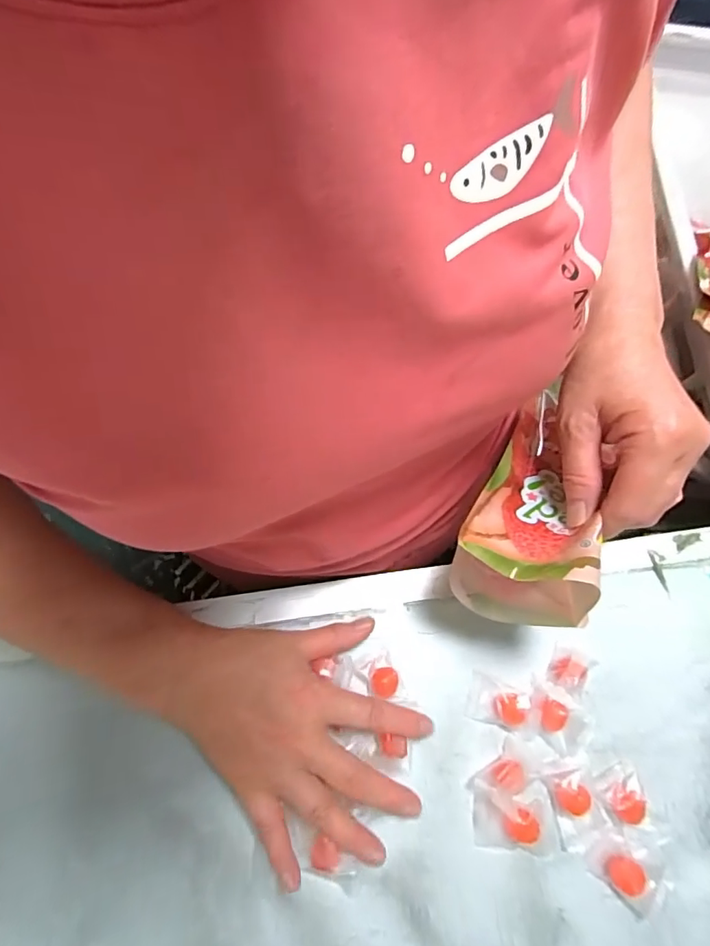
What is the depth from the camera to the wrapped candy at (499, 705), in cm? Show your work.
Edges: (469, 693), (531, 714)
True size across the view ≈ 4.7 cm
Apparent size = √((531 - 469)² + (714 - 693)²) = 65 px
Focal length ≈ 500 px
Distance = focal length × true size / apparent size = 500 × 4.7 / 65 = 36.2 cm
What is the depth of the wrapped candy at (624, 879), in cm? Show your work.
Edges: (595, 840), (658, 903)
True size across the view ≈ 5.8 cm
Apparent size = √((658 - 595)² + (903 - 840)²) = 89 px
Distance = focal length × true size / apparent size = 500 × 5.8 / 89 = 32.6 cm
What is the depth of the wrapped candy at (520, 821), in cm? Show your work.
Edges: (472, 825), (556, 825)
True size across the view ≈ 5.7 cm
Apparent size = 556 - 472 = 84 px
Distance = focal length × true size / apparent size = 500 × 5.7 / 84 = 33.9 cm
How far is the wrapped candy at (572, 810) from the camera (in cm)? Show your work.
Edges: (560, 767), (584, 851)
True size across the view ≈ 5.9 cm
Apparent size = √((584 - 560)² + (851 - 767)²) = 87 px
Distance = focal length × true size / apparent size = 500 × 5.9 / 87 = 33.9 cm
